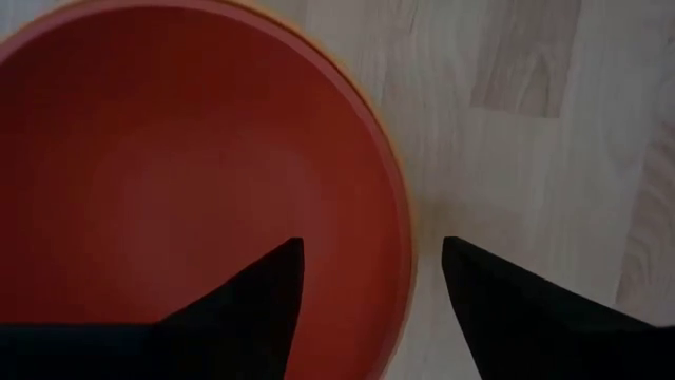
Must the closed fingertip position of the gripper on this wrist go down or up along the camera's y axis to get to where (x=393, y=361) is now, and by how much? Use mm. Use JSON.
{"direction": "down", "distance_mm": 72}

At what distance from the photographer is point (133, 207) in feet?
0.54

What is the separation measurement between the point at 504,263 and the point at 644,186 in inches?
5.92

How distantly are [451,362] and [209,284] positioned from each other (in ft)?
0.44

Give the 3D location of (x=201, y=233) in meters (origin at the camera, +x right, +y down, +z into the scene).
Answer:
(-0.071, 0.021, 0.174)

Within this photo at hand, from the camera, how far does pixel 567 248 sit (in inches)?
7.01

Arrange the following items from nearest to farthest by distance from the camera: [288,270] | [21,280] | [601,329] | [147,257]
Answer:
[601,329] < [288,270] < [21,280] < [147,257]

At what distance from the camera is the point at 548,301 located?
64 millimetres

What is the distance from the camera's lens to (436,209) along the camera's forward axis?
0.587ft

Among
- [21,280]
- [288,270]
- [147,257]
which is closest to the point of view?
[288,270]

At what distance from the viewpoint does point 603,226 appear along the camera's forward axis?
0.18m

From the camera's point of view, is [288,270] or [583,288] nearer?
[288,270]

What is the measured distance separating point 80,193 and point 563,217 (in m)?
0.24

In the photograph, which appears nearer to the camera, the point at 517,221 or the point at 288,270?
the point at 288,270

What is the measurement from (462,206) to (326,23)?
0.12 metres

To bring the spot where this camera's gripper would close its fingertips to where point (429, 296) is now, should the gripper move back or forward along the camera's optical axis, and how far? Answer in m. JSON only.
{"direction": "forward", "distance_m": 0.071}

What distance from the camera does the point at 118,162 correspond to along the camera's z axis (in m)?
0.16

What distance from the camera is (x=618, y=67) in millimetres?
174

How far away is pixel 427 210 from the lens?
0.588 feet

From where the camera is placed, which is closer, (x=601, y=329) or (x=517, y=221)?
(x=601, y=329)

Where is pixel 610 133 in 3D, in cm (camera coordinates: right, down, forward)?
(14.0, -3.1, 17.5)

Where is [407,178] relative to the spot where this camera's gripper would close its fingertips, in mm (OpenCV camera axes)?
(25, -26, 69)

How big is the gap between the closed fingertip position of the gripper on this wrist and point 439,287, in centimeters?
8.8

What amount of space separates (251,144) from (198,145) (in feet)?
0.09

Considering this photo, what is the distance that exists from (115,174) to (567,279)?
0.23 meters

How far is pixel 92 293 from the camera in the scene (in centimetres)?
15.5

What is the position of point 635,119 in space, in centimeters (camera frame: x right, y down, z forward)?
(15.3, -3.8, 17.5)
